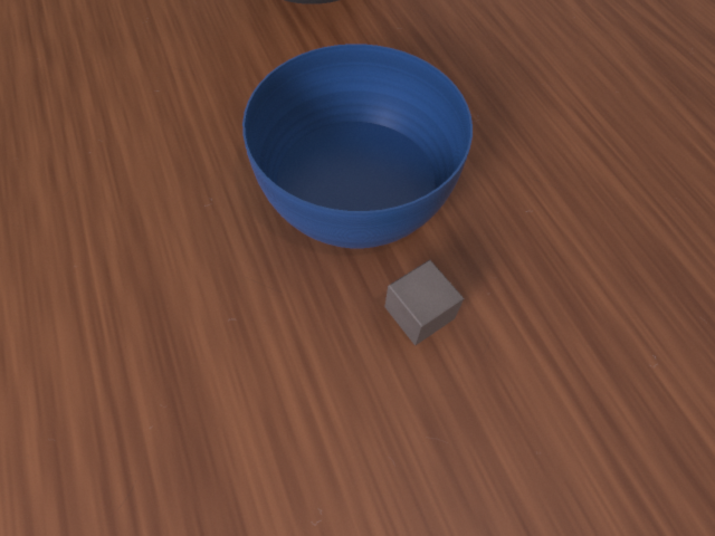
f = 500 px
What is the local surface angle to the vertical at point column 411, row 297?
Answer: 90 degrees
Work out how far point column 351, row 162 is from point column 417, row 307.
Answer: 114 mm
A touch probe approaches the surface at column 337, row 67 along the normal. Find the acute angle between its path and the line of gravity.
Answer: 86 degrees
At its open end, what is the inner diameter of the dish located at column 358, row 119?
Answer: 115 mm
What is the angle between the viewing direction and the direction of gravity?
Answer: 29 degrees
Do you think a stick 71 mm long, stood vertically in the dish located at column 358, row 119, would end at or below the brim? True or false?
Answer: False
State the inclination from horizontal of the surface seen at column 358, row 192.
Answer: 0 degrees
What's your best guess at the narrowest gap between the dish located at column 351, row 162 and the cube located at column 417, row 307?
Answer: 20 mm
